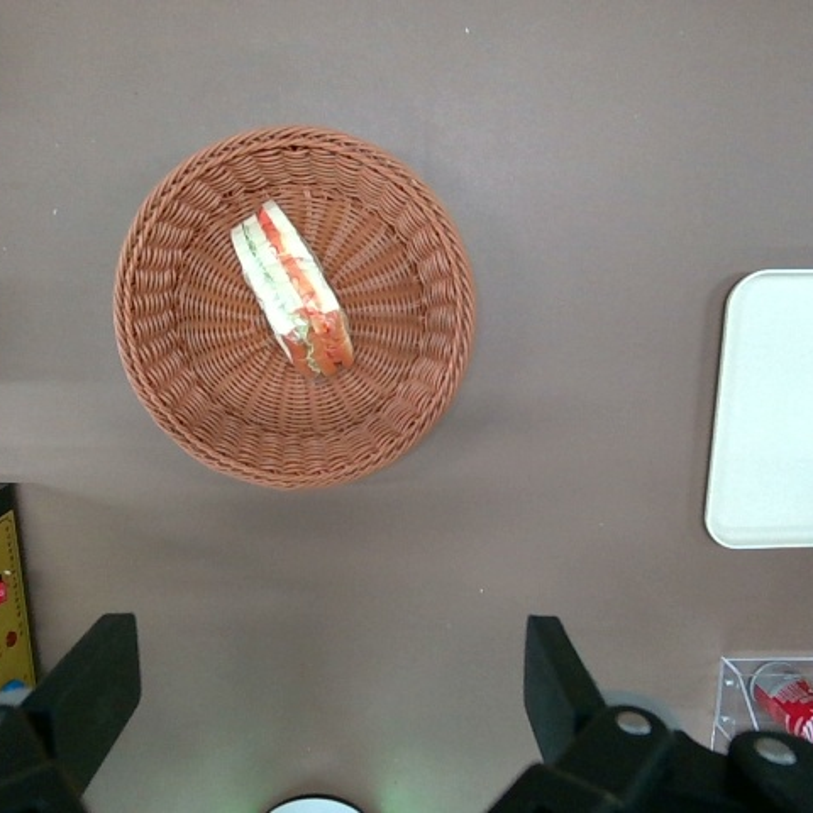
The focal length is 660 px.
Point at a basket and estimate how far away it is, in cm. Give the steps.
Location: (209, 371)
Edges: (293, 127), (293, 486)
Apparent size = 486 - 127 = 359 px
Actual size: about 29.0 cm
Depth = focal length * actual size / apparent size = 660 * 29.0 / 359 = 53.3 cm
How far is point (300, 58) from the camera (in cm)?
54.4
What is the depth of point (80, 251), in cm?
57.5
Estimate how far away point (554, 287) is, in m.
0.59
